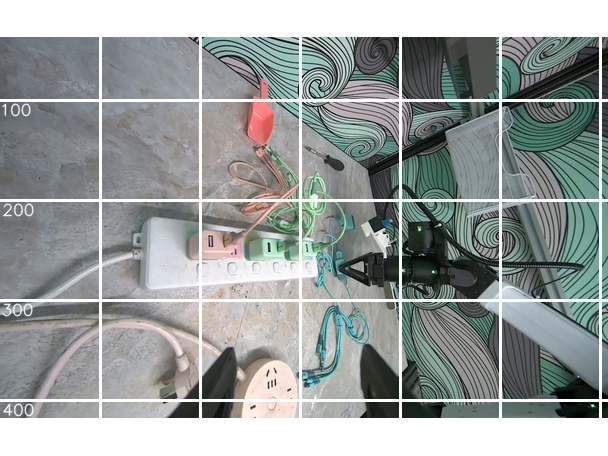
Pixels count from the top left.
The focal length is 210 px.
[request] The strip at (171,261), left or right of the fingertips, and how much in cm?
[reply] left by 14.6
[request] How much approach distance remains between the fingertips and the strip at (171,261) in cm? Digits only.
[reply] 14.9
